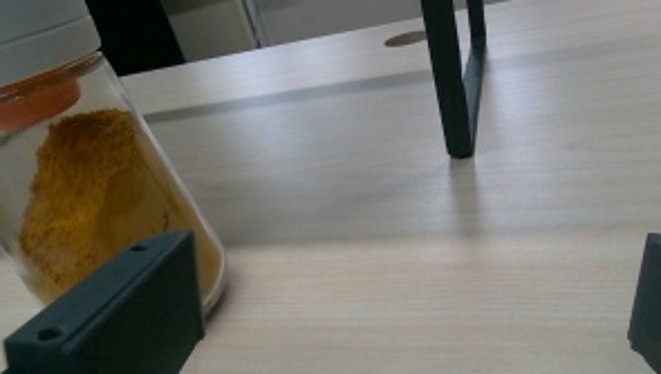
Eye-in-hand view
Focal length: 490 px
A string stretched from the nearby white-capped spice jar @ (63,160) to the spot at pixel (570,301) would measure thirteen centimetres.
Ranking the spot at pixel (207,352) and the nearby white-capped spice jar @ (63,160) by depth, the farther comes out as the spot at pixel (207,352).
The spot at pixel (476,191) and the spot at pixel (348,21) are one hundred sixty-one centimetres apart.
The spot at pixel (476,191) sits eighteen centimetres from the camera.
Relative to the camera, the spot at pixel (525,43) sits at a depth of thirty-three centimetres.
The spot at pixel (207,352) and the spot at pixel (149,19) are one hundred sixty-seven centimetres apart.
Of the spot at pixel (606,128) and the spot at pixel (570,301), the one in front from the camera's view is the spot at pixel (570,301).
Looking through the camera, the spot at pixel (348,21) is about one hundred sixty-nine centimetres away.
